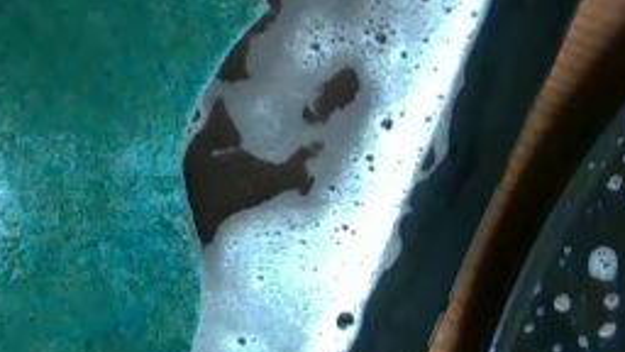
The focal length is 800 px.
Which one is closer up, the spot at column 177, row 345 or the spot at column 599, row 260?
the spot at column 177, row 345
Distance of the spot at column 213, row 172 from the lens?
21 cm
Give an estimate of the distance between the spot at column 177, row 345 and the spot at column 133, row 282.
2 cm
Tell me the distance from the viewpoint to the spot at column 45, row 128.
18 cm
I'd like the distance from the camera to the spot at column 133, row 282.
19 cm
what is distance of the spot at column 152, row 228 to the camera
19 cm
